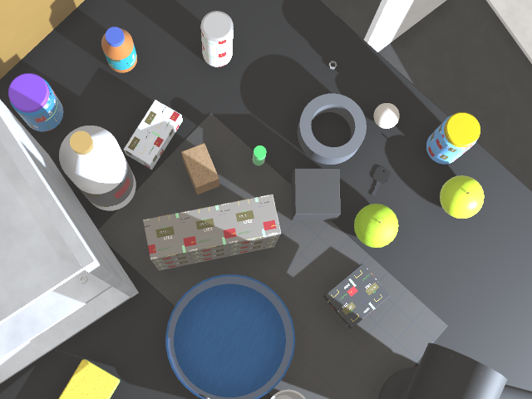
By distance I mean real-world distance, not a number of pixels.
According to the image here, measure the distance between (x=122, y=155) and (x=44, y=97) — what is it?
18.9 cm

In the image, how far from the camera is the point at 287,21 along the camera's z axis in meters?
1.531

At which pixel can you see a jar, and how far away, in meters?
(36,102), 1.350 meters

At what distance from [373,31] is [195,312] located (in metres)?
0.981

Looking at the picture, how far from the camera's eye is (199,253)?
4.353 feet

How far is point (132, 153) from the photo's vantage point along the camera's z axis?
4.700 feet

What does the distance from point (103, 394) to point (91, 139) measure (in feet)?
1.491

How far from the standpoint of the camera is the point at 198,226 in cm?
127.9

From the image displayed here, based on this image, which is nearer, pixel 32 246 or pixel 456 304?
pixel 32 246

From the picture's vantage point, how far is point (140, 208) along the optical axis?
4.778 ft

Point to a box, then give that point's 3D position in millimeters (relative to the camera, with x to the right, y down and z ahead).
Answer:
(356,296), at (151, 162, 1420)

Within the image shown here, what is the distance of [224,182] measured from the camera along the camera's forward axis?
147.2 cm

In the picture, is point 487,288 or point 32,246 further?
point 487,288

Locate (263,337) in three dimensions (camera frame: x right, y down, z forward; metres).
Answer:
(-0.003, 0.232, 1.424)

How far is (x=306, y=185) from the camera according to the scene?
140.7cm

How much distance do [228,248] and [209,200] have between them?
158 mm

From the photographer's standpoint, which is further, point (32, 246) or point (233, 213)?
point (233, 213)

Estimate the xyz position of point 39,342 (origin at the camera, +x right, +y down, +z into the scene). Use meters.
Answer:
(-0.372, 0.234, 1.395)

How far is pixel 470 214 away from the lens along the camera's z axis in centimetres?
143.5
